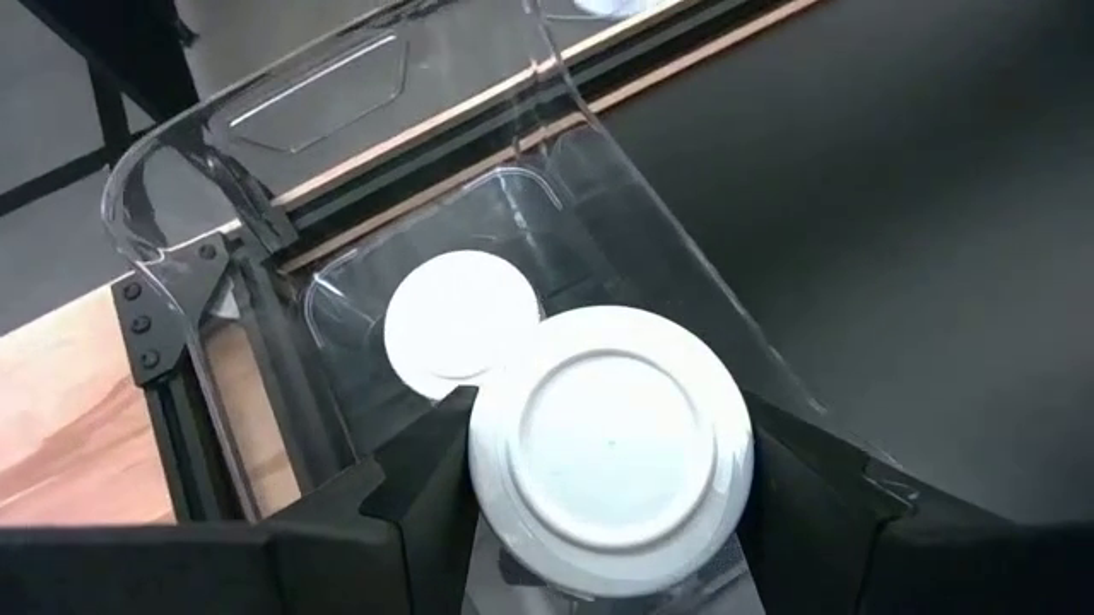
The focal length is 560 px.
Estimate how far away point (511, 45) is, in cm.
22.1
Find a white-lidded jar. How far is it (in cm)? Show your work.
Position in the image: (609, 446)
Opposite edges: (512, 553), (713, 352)
Apparent span = √((713 - 512)² + (553 - 352)²) = 284 px
Actual span ≈ 4.4 cm
Distance from the camera = focal length · actual span / apparent span = 560 · 4.4 / 284 = 8.7 cm
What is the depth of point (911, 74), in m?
0.287
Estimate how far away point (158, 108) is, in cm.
115.8
